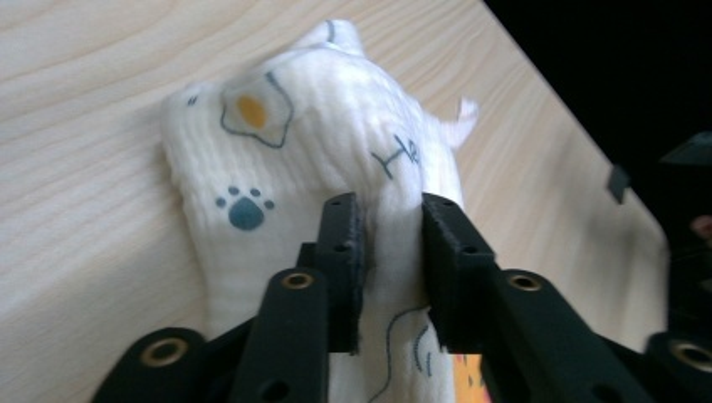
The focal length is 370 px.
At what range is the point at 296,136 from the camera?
0.116m

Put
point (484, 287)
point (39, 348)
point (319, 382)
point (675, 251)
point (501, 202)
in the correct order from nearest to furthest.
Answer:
point (319, 382), point (484, 287), point (39, 348), point (501, 202), point (675, 251)

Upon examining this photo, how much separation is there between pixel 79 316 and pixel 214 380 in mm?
76

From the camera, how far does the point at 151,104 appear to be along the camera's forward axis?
0.142m

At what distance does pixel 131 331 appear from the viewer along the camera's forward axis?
11.2cm

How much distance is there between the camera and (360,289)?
0.088 m

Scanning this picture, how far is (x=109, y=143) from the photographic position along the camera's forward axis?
12.9 cm

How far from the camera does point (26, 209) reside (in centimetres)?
11.0

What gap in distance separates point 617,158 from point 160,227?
41.0 cm

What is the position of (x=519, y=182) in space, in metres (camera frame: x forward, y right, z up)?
(0.257, 0.115, 0.014)

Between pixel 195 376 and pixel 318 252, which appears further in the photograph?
pixel 318 252

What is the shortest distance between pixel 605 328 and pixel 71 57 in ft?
1.070

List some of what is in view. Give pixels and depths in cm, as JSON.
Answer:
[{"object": "cloth", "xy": [277, 151], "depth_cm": 12.2}]

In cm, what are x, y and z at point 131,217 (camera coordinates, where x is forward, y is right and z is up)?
(12.4, -7.7, -0.5)

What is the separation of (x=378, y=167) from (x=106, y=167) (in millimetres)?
95

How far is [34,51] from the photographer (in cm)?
12.8

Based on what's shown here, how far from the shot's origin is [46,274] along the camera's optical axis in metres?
0.107

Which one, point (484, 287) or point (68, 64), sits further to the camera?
point (68, 64)
